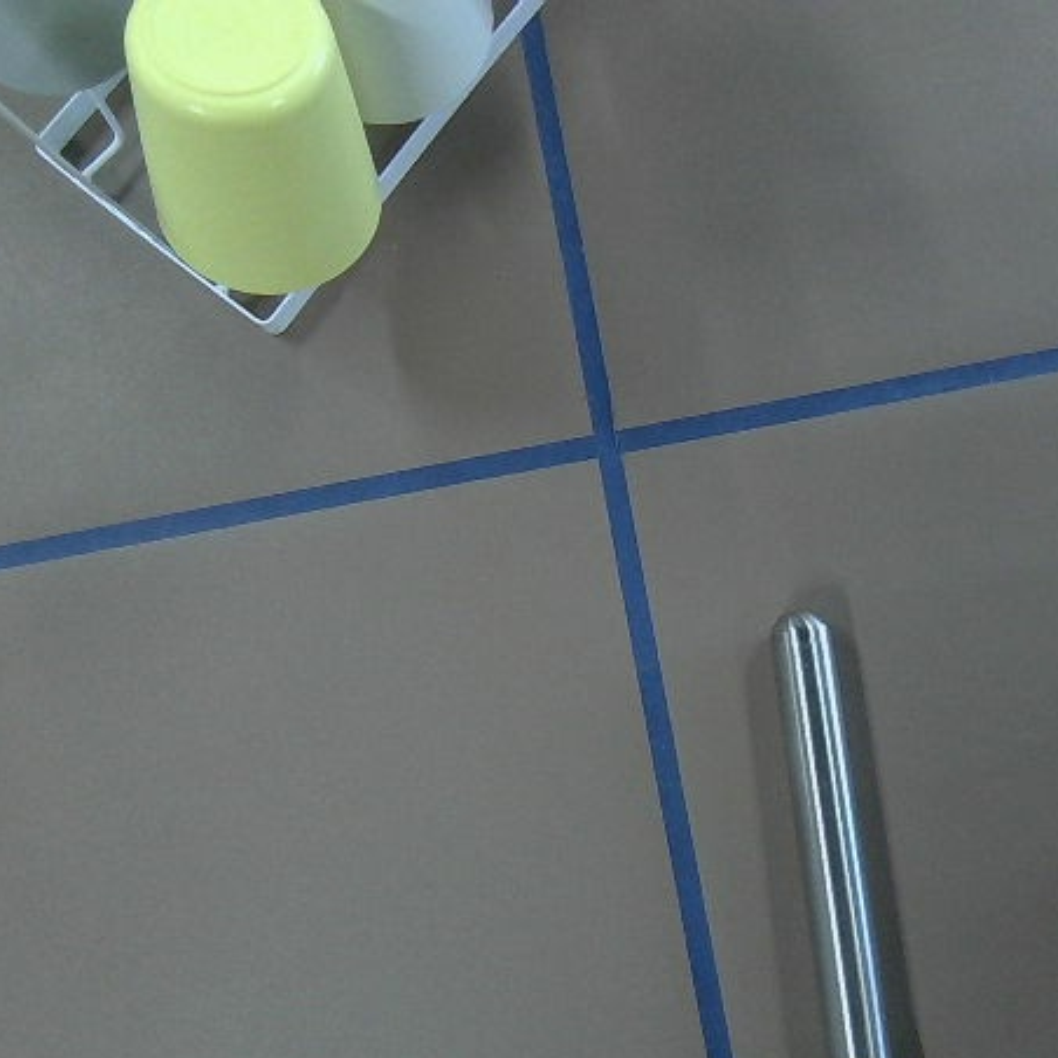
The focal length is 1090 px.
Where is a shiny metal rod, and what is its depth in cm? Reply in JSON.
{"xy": [829, 829], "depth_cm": 41.3}
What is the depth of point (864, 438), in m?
0.44
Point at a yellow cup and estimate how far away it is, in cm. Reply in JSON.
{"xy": [253, 134], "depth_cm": 30.9}
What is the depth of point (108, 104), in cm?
46.2
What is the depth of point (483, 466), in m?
0.45
